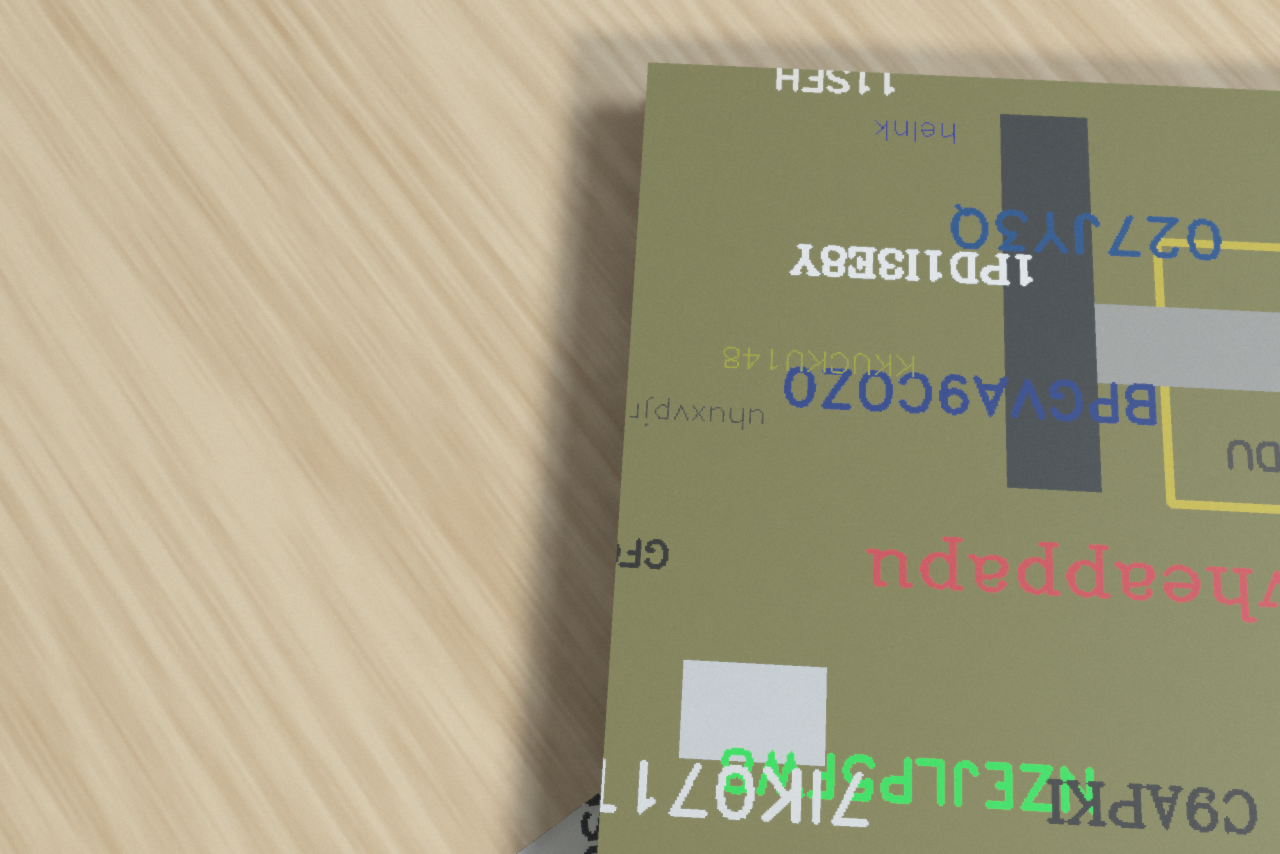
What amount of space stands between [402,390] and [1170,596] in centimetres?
13.1

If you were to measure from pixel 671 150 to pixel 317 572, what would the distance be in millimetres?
94

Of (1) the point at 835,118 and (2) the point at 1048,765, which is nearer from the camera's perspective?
(2) the point at 1048,765

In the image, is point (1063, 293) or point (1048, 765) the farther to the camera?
point (1063, 293)

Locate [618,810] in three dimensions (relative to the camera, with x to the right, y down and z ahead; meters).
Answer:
(-0.003, 0.058, 0.258)

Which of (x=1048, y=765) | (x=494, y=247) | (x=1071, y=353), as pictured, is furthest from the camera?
(x=494, y=247)

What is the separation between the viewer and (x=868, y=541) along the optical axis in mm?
273

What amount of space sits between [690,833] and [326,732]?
0.06 m

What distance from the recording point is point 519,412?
294mm

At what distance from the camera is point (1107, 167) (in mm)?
296

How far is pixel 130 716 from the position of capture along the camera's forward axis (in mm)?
276

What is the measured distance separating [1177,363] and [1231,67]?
2.69 inches

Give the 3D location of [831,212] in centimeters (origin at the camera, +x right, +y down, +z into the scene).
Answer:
(3.3, -3.7, 29.3)

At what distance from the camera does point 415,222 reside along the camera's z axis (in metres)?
0.31

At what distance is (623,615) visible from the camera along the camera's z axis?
0.27 meters

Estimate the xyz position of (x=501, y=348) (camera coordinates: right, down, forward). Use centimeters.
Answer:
(-2.4, -1.4, 29.8)

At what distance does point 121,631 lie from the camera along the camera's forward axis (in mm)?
281

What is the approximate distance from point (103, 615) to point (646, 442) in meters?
0.09

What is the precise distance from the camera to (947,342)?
0.934 ft

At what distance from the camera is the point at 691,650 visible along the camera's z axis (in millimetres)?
267

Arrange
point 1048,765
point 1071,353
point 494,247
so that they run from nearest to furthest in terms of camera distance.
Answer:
1. point 1048,765
2. point 1071,353
3. point 494,247

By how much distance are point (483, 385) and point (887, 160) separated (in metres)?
0.08
